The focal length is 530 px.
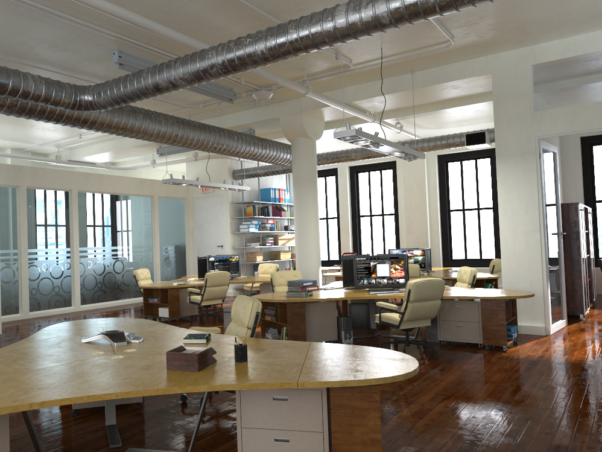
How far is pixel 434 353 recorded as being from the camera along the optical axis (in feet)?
24.3

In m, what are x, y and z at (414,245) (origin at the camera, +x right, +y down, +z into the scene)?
(3.25, 0.59, 16.77)

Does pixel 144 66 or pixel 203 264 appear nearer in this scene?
pixel 144 66

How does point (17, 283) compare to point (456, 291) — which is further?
point (17, 283)

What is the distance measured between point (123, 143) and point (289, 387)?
1169cm

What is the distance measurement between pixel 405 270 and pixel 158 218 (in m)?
8.81

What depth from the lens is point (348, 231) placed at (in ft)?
59.0

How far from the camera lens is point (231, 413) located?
4829 millimetres

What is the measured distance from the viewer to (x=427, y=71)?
982cm

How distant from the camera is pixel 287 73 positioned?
9.33 m

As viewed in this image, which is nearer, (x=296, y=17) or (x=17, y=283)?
(x=296, y=17)

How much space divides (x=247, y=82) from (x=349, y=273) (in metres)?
3.82

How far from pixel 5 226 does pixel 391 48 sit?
339 inches

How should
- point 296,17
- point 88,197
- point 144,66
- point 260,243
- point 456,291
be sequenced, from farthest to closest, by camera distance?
point 260,243
point 88,197
point 456,291
point 144,66
point 296,17

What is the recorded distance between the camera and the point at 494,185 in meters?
16.2

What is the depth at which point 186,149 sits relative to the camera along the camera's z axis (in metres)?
13.1

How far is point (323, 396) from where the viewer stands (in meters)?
3.40

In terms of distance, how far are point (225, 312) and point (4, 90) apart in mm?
7474

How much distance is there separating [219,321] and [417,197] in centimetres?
840

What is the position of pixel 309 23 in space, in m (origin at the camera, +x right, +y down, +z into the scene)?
(0.07, -1.88, 5.11)

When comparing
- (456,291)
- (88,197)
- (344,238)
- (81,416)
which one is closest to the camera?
(81,416)

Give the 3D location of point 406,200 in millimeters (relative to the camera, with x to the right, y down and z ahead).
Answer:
(3070, -754, 16879)

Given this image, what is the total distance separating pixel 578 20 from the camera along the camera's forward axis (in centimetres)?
823
